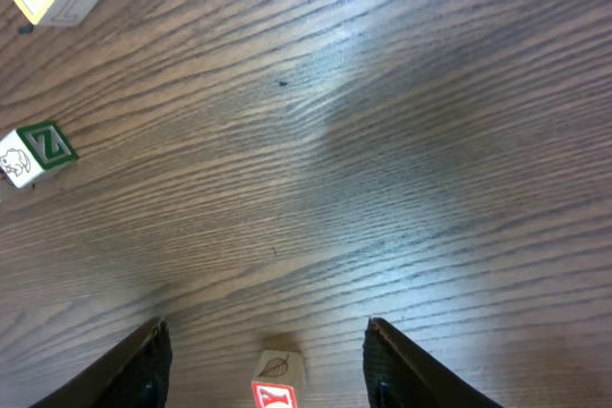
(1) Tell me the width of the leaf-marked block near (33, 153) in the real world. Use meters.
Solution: 0.042
